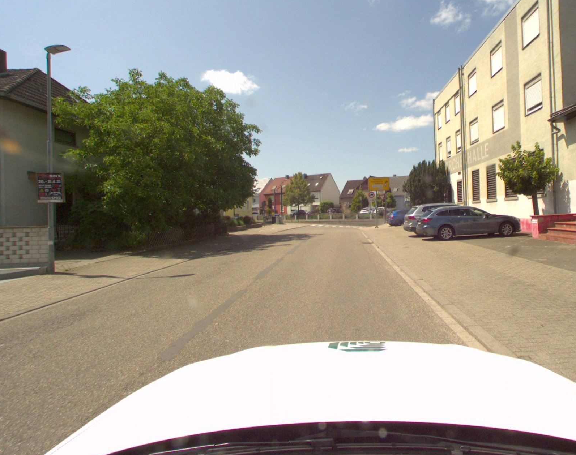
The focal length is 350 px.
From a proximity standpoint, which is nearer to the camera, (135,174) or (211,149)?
(135,174)

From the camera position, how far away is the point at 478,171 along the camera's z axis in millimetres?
21167

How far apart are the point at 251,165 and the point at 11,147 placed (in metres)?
11.0

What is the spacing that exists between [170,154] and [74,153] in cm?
667

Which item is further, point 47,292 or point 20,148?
point 20,148

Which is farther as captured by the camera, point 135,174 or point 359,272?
point 135,174

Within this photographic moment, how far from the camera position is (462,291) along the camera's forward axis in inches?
229

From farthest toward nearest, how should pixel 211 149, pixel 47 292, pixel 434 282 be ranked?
pixel 211 149
pixel 47 292
pixel 434 282

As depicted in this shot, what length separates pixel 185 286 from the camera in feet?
27.4

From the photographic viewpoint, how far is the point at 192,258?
1472 centimetres

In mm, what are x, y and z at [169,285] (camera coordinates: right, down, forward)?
(-2576, 1275, 8709)

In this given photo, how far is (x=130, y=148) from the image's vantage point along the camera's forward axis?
1838 cm

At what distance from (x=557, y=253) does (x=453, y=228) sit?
560 cm

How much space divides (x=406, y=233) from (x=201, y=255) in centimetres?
1128

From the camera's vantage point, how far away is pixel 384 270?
342 inches

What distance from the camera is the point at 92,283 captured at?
1010 centimetres

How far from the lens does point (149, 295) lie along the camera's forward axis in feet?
25.7

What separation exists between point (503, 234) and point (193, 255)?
13.3 m

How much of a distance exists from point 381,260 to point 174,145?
468 inches

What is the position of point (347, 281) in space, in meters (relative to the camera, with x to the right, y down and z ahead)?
(1.34, 1.15, 7.57)

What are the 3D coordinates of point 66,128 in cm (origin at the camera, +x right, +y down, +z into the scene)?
(-1099, -507, 2010)

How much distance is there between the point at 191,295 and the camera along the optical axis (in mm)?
7227

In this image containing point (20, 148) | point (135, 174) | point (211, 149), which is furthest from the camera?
point (211, 149)
